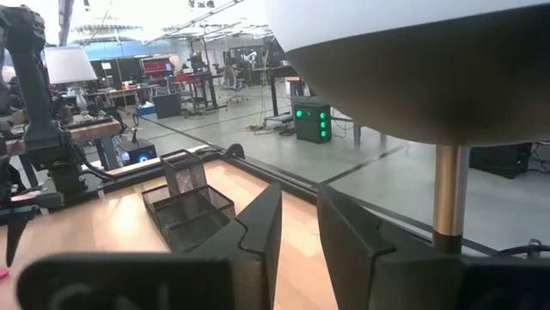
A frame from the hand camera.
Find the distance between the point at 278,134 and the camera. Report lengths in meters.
4.18 m.
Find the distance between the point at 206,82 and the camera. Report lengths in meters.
5.05 m.
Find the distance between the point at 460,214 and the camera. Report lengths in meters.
0.13 m.
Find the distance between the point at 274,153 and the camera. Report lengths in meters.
3.38 m.
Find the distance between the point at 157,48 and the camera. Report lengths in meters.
4.71 m.
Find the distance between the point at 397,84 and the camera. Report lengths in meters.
0.09 m.
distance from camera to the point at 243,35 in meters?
5.02 m.
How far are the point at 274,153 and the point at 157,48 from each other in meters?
2.98 m.
